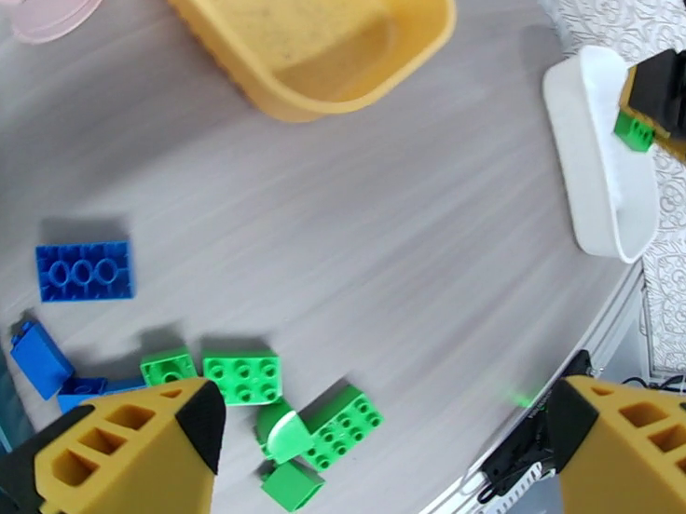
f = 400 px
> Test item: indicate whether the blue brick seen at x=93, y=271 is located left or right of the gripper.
Left
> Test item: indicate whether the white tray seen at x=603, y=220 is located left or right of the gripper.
Right
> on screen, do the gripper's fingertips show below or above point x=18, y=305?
Below
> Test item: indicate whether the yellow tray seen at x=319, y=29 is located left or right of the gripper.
Left
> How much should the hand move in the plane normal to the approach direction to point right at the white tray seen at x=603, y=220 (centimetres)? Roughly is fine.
25 centimetres to the right, then 8 centimetres down
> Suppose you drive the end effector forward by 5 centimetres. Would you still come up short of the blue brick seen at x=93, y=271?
Yes
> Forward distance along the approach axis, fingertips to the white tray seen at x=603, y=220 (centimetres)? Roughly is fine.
~27 centimetres
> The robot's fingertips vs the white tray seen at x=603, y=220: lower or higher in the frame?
Lower
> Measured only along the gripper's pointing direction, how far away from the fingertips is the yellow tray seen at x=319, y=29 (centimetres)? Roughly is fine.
~24 centimetres
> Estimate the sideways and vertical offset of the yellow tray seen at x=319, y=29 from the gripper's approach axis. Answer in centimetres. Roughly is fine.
4 centimetres to the left, then 9 centimetres up
